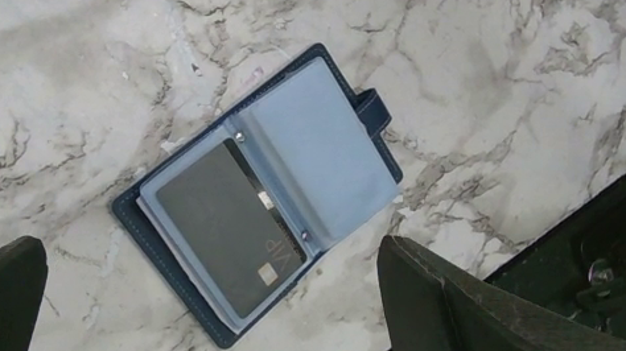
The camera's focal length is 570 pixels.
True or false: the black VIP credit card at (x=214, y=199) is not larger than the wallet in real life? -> True
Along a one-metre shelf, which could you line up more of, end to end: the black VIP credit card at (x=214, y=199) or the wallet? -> The black VIP credit card
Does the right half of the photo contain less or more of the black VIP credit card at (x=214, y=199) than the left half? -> Less
